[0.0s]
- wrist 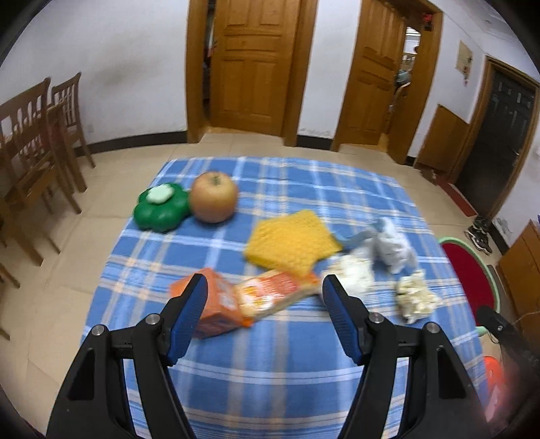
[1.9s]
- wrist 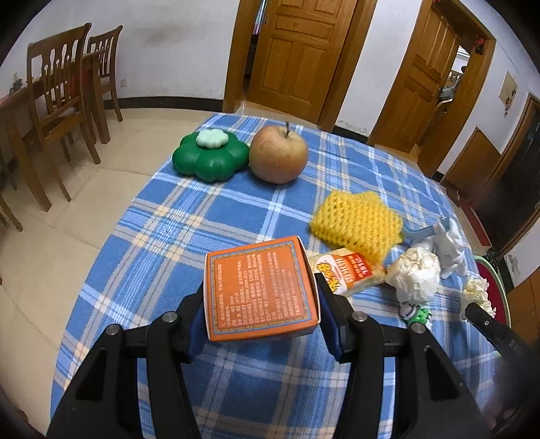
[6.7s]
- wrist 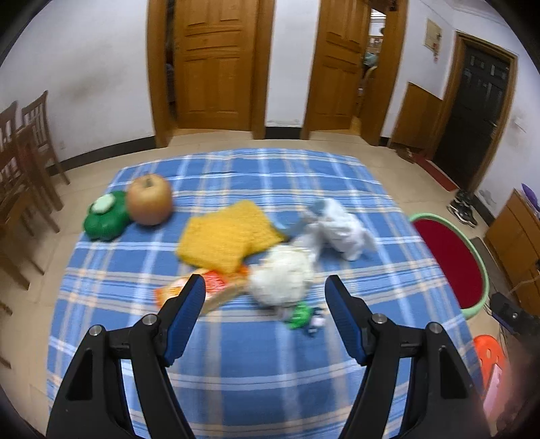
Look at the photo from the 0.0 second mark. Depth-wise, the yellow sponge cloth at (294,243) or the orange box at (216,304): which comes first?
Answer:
the orange box
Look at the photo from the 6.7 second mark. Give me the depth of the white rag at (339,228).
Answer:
0.194 meters
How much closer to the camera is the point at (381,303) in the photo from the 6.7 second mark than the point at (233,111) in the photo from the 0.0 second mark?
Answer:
1.661 meters
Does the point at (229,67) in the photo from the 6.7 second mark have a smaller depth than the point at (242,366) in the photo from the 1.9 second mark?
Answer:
no
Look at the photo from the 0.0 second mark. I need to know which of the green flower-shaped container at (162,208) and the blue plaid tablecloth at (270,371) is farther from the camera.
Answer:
the green flower-shaped container
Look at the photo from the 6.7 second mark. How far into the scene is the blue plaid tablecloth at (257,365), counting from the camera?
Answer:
0.152 meters
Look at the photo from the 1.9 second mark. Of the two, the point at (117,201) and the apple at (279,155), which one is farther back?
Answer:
the point at (117,201)
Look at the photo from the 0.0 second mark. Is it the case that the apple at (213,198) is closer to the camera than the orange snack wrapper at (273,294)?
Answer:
no
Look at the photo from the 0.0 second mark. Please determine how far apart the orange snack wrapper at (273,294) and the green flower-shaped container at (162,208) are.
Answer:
0.184 meters
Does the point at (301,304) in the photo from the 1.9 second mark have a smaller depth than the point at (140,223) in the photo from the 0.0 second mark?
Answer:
yes
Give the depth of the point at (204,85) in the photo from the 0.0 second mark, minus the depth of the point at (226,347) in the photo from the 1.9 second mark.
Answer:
1.690 meters
